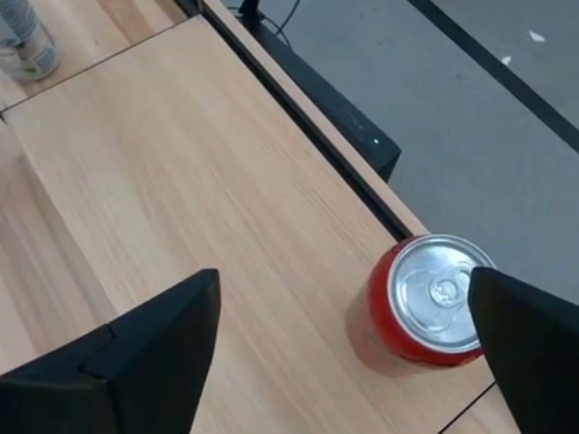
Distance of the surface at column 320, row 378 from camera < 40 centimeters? Yes.
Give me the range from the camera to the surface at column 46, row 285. 37.6 centimeters.
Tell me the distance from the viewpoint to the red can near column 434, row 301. 20.0 centimeters.
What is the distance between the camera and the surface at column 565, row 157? 135.3 centimeters.
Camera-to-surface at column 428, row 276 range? 20.5 centimeters.
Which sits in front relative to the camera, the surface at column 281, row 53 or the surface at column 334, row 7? The surface at column 281, row 53.
